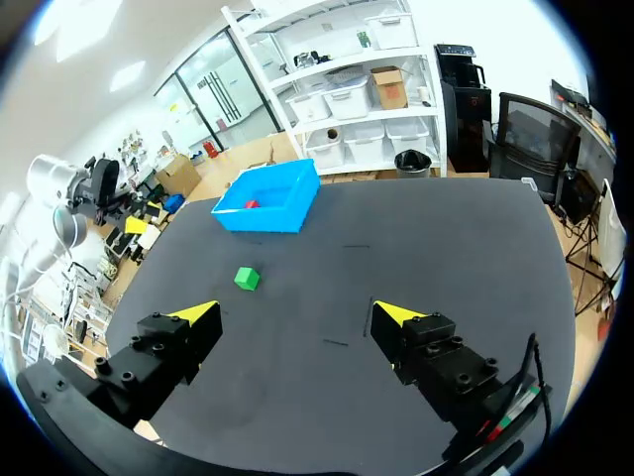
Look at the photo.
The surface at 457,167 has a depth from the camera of 128 cm.
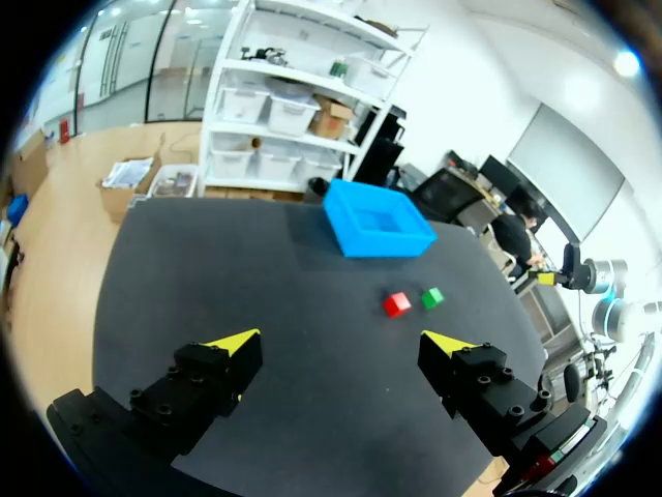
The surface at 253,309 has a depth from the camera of 27 cm.
